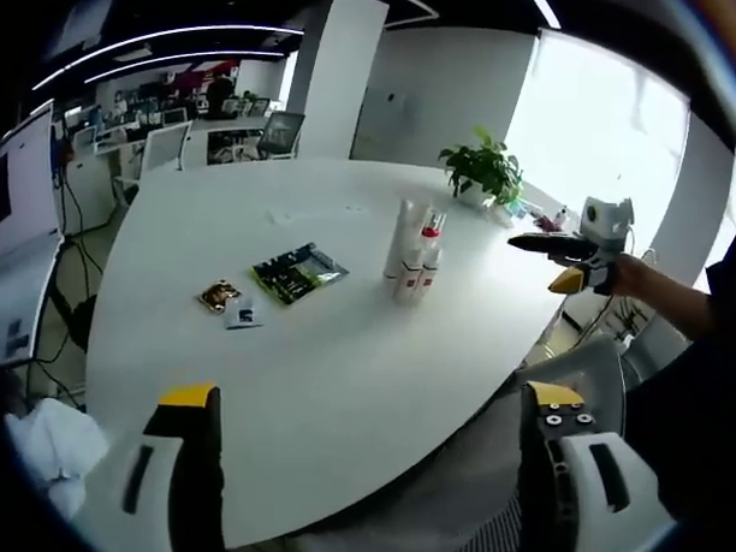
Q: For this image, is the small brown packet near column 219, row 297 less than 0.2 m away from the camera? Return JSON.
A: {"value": false}
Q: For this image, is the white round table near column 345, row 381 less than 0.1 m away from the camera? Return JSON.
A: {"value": false}
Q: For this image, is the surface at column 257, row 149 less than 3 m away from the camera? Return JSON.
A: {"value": true}
